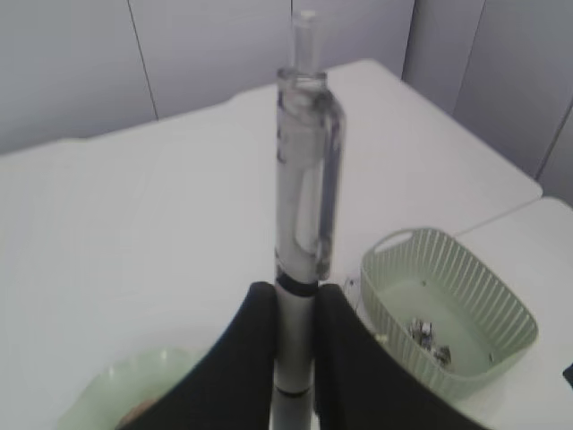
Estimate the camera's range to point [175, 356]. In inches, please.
Around 22 in.
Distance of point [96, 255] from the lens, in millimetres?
Around 749 mm.
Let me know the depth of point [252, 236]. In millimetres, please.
Around 771 mm.
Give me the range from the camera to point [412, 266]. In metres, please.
Around 0.69 m.
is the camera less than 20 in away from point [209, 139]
No.
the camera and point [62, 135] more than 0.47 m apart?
Yes.
